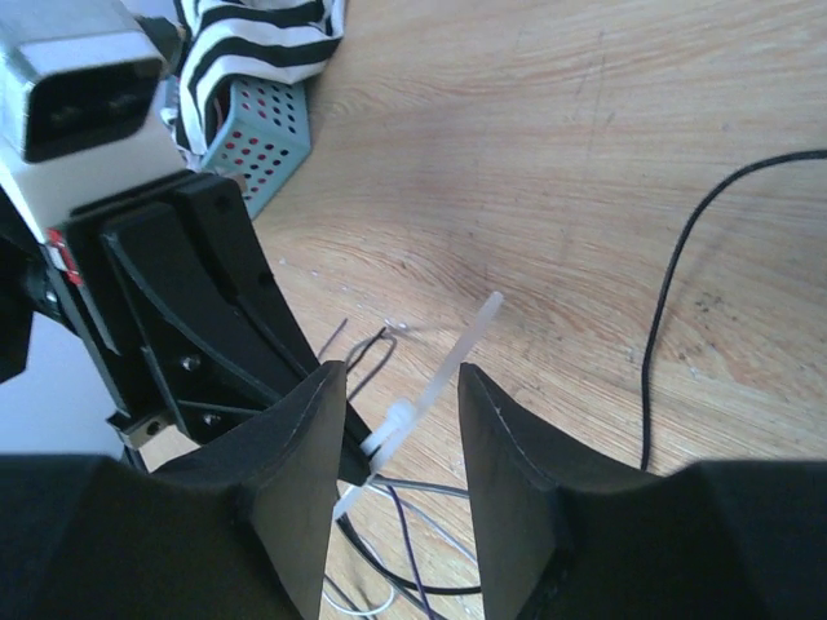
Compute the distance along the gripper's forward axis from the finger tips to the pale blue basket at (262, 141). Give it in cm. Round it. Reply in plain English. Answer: Depth-wise, along the approach, the pale blue basket lies in front of the fingers by 32cm.
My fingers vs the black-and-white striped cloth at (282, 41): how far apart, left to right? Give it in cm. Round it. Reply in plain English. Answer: The sideways correction needed to align the end effector with the black-and-white striped cloth is 12cm left.
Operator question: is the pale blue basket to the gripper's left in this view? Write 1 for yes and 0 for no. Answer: 1
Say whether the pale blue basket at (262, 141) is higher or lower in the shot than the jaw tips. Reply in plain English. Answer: In the shot, the pale blue basket at (262, 141) appears higher than the jaw tips.
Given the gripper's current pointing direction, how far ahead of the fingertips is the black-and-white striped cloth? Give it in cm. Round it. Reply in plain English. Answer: The gripper's remaining advance to be level with the black-and-white striped cloth is 41cm.
